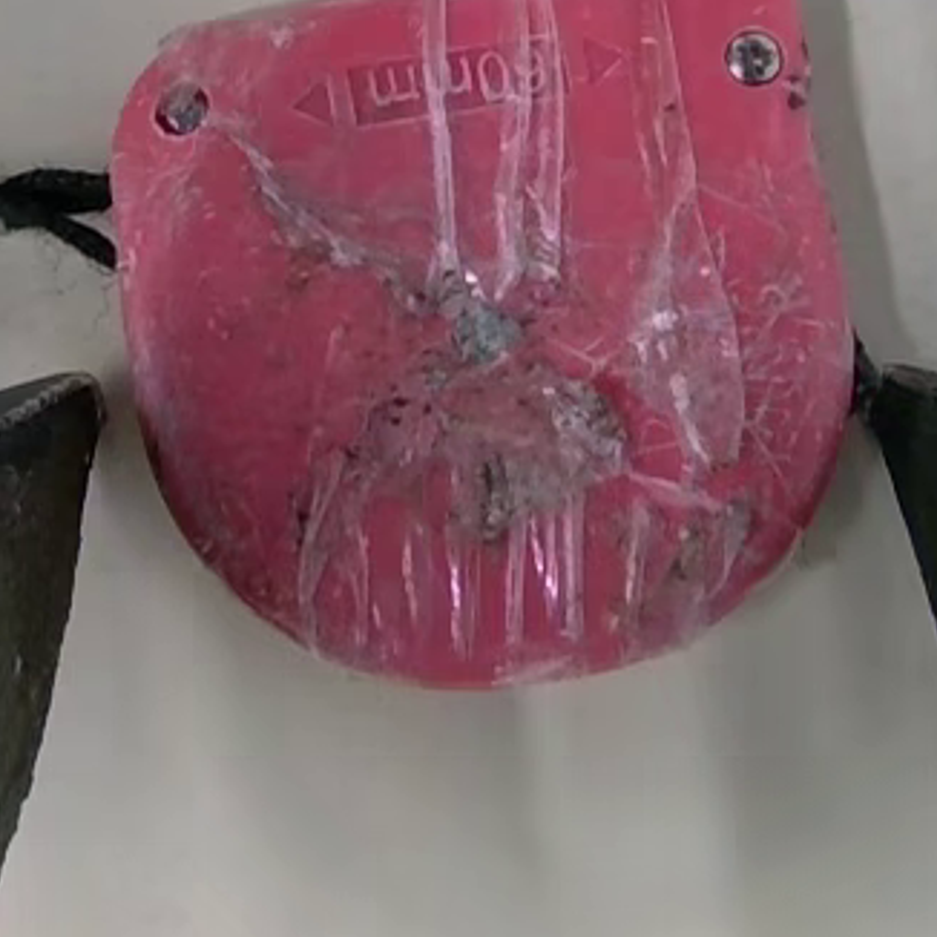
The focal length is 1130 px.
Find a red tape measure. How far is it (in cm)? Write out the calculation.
Position in the image: (481, 386)
Endpoints: (139, 408), (836, 244)
Apparent size = √((836 - 139)² + (408 - 244)²) = 716 px
Actual size ≈ 5.7 cm
Distance from the camera = focal length × actual size / apparent size = 1130 × 5.7 / 716 = 9.0 cm
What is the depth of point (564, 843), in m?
0.097
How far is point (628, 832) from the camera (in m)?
0.097
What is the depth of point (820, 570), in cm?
9.8
